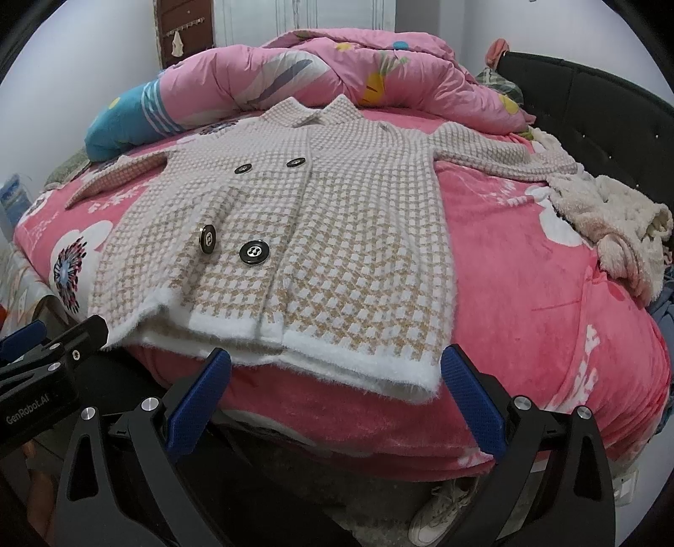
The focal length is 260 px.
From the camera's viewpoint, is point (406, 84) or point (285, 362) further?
point (406, 84)

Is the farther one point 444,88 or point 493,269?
point 444,88

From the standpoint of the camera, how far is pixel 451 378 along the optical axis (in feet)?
0.318

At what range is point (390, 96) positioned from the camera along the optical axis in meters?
0.637

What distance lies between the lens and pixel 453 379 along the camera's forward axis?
9.4 centimetres

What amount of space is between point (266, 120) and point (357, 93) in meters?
0.294

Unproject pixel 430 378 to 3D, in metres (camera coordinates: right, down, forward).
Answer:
(0.048, 0.050, 0.116)

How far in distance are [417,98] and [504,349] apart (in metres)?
0.788

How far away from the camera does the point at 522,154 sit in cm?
38.8

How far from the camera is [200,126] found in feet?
2.190

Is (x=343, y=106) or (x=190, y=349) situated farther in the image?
(x=343, y=106)

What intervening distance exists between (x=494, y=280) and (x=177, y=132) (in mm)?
928

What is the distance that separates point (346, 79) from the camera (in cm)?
59.0

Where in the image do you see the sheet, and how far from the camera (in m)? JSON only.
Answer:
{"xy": [527, 295], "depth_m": 0.170}

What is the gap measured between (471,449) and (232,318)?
175 millimetres

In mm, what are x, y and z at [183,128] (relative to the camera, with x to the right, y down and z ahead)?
(-491, -493, 640)

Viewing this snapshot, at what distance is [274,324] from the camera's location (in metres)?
0.152

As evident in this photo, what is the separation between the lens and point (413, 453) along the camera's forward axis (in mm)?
129
